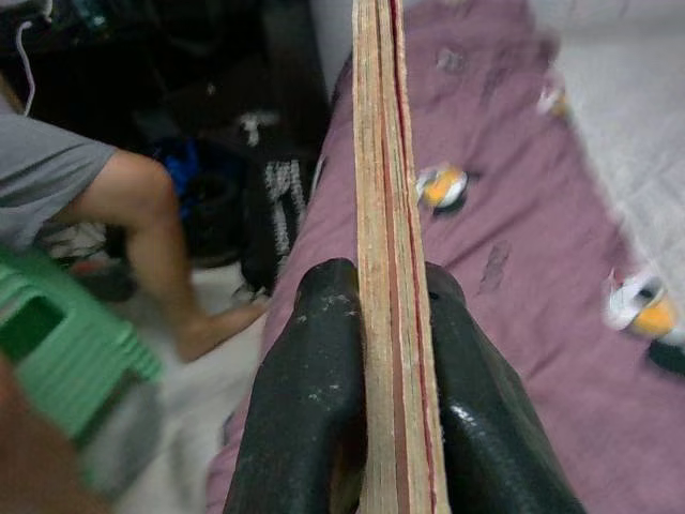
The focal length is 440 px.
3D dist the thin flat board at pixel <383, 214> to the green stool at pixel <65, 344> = 88.4 cm
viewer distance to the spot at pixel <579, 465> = 31.3 cm
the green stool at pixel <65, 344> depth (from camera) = 78.2 cm
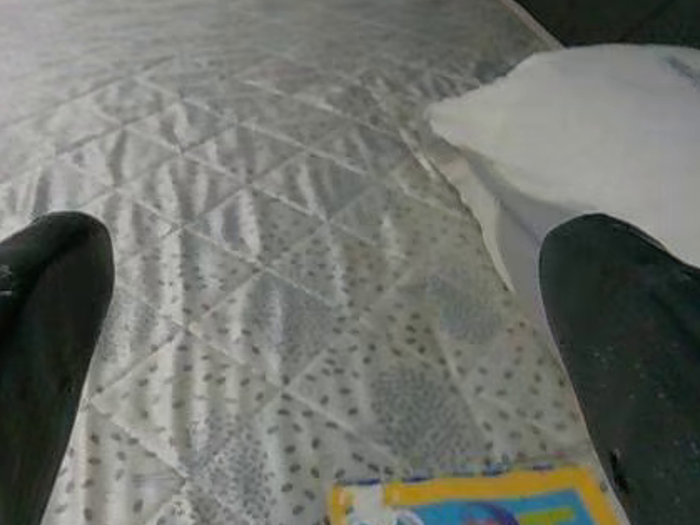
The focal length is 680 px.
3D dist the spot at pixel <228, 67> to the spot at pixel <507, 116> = 41.4 cm
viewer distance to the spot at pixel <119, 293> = 55.5 cm
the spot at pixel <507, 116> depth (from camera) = 61.9 cm
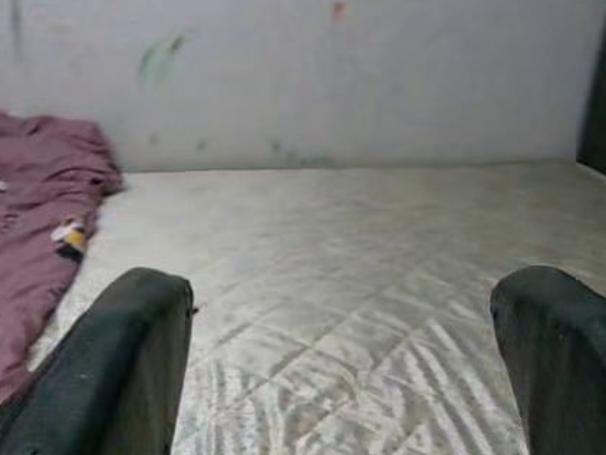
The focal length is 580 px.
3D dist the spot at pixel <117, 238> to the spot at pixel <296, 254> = 32.9 cm
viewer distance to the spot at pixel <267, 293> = 89.0 cm
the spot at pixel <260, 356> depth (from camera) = 74.4 cm
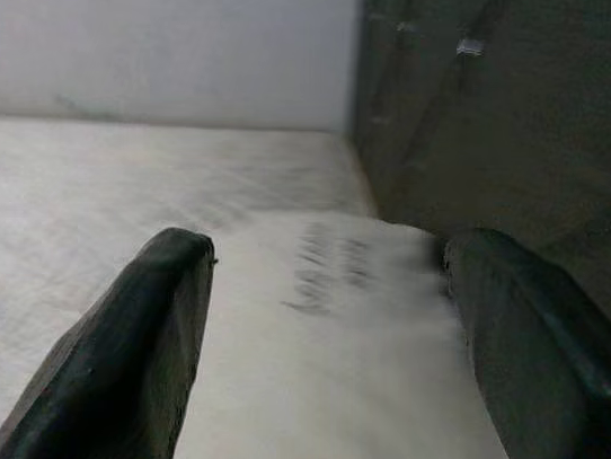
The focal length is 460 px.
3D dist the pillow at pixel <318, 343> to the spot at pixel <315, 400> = 5.0 cm
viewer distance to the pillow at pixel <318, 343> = 33.4 cm
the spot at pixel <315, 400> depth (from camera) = 29.1 cm
